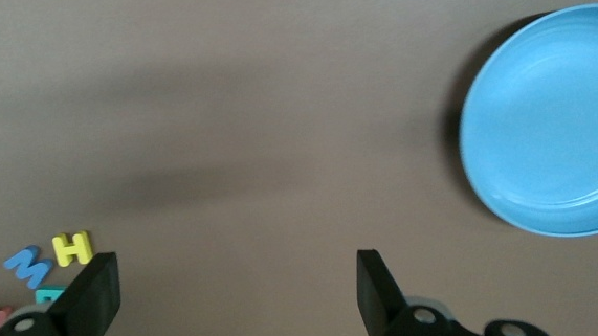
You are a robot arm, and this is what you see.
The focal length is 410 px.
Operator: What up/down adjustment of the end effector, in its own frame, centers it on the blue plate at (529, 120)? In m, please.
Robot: For the arm to point straight at the blue plate at (529, 120), its up/down shift in the gripper's own frame is 0.028 metres up.
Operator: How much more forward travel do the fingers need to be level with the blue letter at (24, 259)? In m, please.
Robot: I'd say 0.215 metres.
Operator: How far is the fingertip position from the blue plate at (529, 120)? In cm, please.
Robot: approx 30.8 centimetres
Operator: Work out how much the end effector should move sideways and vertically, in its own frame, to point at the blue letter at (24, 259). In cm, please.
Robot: It's 22.0 centimetres left and 11.0 centimetres down in the gripper's frame.
